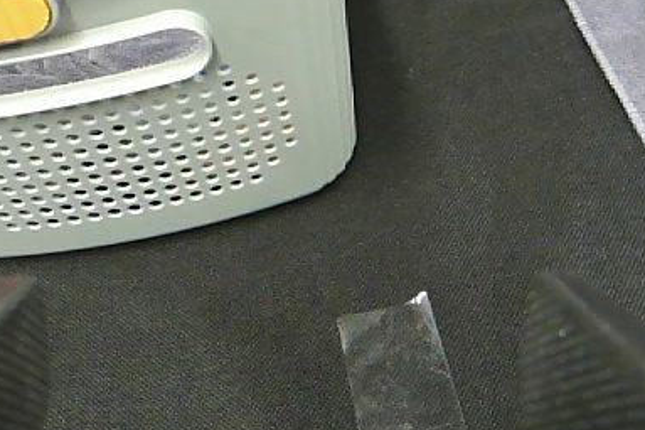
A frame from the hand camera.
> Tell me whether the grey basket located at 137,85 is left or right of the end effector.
left
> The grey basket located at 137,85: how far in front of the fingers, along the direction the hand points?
Around 8 inches to go.
